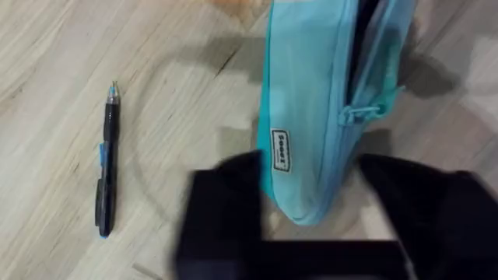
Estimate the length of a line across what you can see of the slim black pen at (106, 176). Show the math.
Real span: about 14.7 cm
Edge pixels: (103, 237), (113, 82)
Span in pixels = sqrt((113 - 103)^2 + (237 - 82)^2) = 155 px
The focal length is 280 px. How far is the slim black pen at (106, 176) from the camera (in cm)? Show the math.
Distance from the camera = focal length * real span / span in pixels = 280 * 14.7 / 155 = 26.6 cm
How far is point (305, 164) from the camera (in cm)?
18.9
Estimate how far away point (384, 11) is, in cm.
18.5
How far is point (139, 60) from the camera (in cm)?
25.7
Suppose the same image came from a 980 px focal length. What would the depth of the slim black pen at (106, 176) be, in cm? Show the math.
Distance from the camera = focal length * real span / span in pixels = 980 * 14.7 / 155 = 92.9 cm
